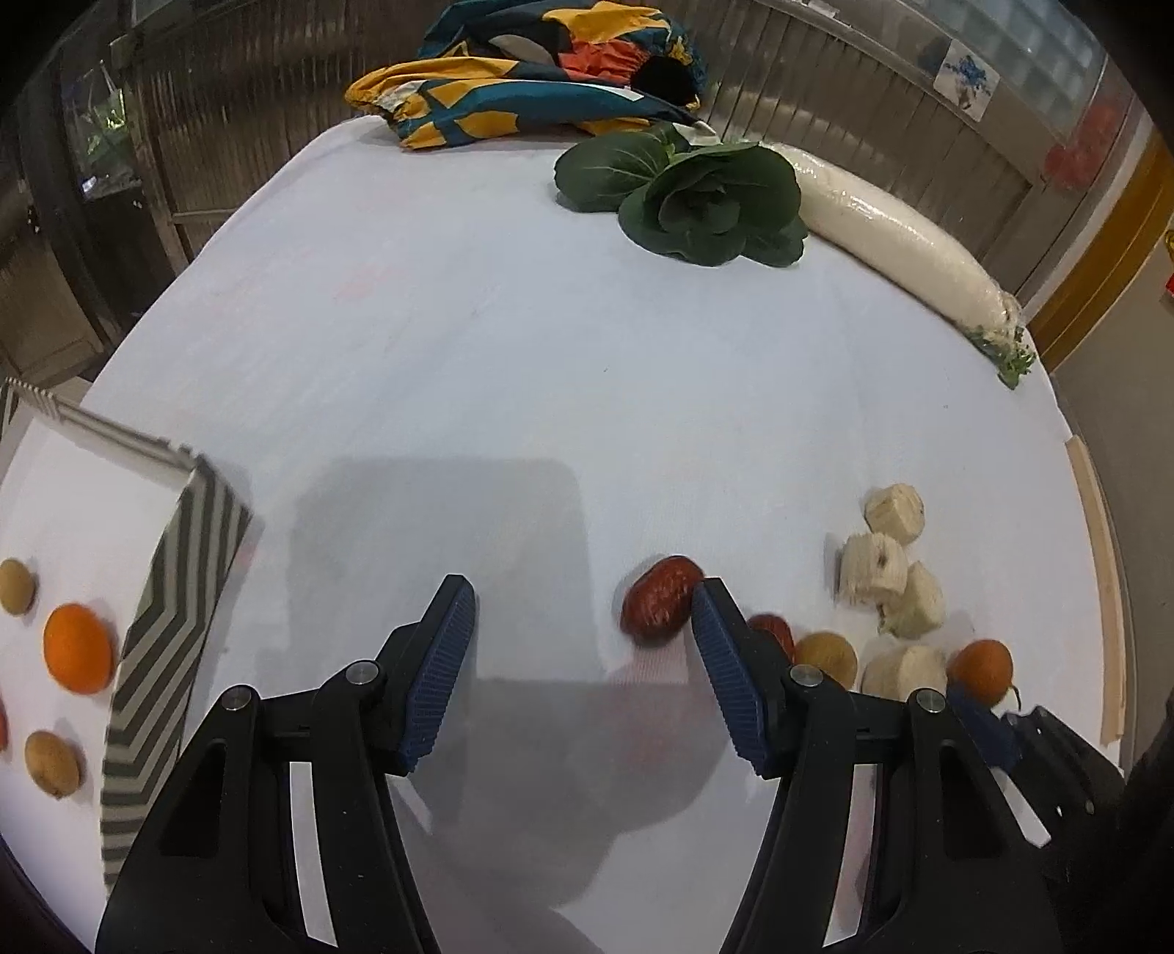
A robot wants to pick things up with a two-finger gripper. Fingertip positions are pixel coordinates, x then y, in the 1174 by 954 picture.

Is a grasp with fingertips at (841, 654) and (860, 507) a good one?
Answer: Yes

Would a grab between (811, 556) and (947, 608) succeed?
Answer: Yes

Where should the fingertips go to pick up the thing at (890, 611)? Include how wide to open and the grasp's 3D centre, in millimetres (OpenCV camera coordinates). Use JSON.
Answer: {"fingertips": [[815, 602], [941, 586]], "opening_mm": 79, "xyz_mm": [120, 44, 142]}

